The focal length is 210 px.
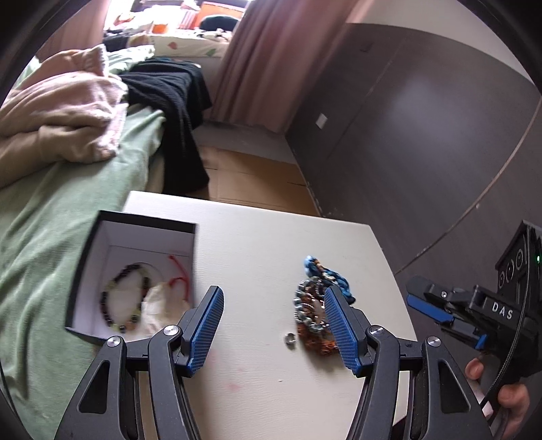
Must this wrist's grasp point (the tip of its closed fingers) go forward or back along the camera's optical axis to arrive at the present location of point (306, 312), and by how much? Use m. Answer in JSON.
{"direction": "forward", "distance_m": 0.085}

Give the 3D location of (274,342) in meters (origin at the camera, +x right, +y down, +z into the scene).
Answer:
(0.002, 0.113, 0.200)

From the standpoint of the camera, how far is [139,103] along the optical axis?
384mm

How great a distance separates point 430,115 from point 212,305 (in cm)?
88.4

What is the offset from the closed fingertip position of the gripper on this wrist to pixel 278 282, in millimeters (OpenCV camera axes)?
(7, 22, 118)

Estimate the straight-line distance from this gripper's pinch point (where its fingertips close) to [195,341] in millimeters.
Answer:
67

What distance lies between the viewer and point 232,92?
45.88 inches

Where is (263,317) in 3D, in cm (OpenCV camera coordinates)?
(-1.0, 8.9, 21.4)

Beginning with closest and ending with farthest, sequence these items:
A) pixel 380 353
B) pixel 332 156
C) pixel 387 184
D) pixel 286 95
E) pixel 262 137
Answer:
pixel 380 353 → pixel 387 184 → pixel 332 156 → pixel 286 95 → pixel 262 137

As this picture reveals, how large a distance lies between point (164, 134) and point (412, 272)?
913 mm

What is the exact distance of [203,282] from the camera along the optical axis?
0.212 m

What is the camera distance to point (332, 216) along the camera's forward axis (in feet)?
3.413

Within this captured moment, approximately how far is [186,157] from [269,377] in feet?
2.312

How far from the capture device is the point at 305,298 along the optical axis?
0.229 m

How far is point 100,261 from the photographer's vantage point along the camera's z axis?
0.153 m

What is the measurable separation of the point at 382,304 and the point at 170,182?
0.752 metres

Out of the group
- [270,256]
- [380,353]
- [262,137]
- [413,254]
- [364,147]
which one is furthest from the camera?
[262,137]

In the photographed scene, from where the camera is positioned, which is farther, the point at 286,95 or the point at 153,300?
the point at 286,95

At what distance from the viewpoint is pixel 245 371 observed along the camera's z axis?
0.554 feet

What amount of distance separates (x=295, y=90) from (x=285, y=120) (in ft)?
0.886

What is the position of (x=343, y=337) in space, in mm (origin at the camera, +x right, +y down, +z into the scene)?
(32, 46, 82)

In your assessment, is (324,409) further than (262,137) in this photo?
No

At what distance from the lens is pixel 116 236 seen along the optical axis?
17.3 cm

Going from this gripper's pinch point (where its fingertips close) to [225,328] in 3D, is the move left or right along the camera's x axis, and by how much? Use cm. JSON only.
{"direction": "left", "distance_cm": 4.7}

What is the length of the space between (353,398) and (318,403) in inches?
2.00

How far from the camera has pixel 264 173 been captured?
1.187m

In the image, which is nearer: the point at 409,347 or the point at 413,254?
the point at 409,347
